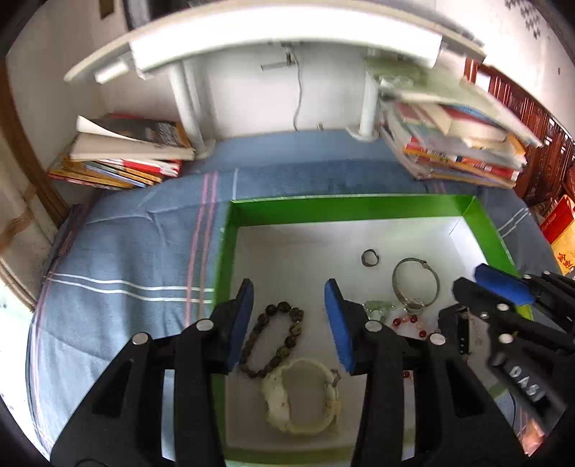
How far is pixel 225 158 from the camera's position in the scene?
38.1 cm

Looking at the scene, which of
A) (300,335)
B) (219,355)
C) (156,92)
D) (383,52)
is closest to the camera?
(219,355)

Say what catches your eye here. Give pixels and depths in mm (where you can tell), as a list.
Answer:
- silver bangle (415, 283)
- red bead strand (405, 319)
- blue striped cloth (136, 251): 248 mm
- cream bangle (302, 398)
- green-walled box (323, 204): 197 mm
- small dark ring (370, 257)

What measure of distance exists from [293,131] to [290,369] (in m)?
0.445

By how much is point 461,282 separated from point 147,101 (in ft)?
1.840

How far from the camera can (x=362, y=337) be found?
7.3 cm

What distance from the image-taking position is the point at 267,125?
447 mm

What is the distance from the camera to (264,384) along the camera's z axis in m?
0.127

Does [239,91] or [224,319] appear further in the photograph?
[239,91]

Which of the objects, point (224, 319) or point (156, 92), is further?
point (156, 92)

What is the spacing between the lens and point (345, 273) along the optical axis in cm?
22.0

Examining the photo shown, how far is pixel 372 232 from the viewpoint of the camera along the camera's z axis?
0.744ft

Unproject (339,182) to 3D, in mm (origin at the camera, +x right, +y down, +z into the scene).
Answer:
(75, -66, 309)

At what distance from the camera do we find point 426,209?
0.666 feet

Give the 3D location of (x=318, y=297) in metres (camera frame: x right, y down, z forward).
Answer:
(0.030, 0.068, 0.205)

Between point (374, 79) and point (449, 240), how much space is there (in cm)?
22.5

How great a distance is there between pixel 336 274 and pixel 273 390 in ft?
0.431

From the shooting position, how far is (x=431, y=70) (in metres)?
0.237
